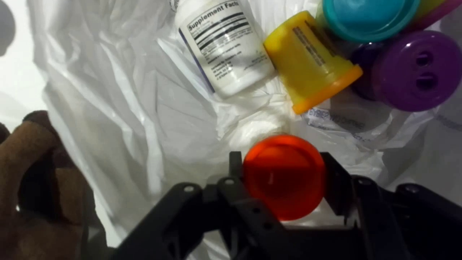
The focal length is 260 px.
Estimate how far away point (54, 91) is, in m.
0.117
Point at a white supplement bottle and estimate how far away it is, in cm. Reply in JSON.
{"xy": [215, 28], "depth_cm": 16.0}
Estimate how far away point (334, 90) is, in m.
0.160
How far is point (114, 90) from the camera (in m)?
0.135
